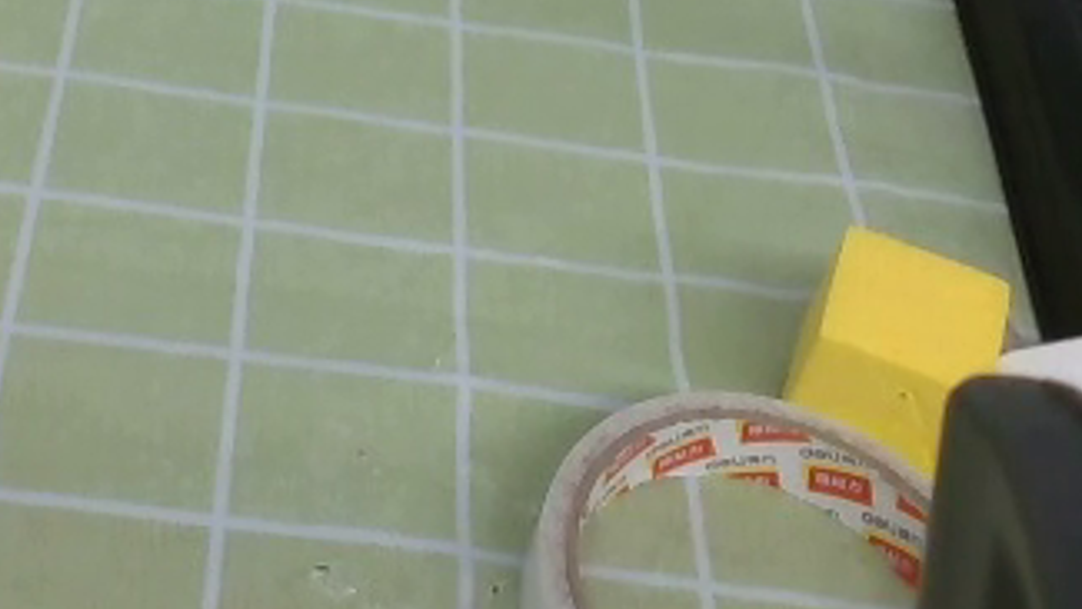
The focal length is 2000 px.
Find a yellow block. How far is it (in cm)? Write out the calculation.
Pixel: (903, 321)
Opposite edges: (857, 426), (942, 257)
Apparent size = √((942 − 857)² + (426 − 257)²) = 189 px
Real size ≈ 4.1 cm
Depth = focal length × real size ÷ apparent size = 2000 × 4.1 ÷ 189 = 43.4 cm
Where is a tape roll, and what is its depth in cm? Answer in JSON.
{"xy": [813, 460], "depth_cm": 42.1}
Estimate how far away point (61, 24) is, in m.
0.51
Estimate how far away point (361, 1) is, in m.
0.53
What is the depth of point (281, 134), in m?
0.49
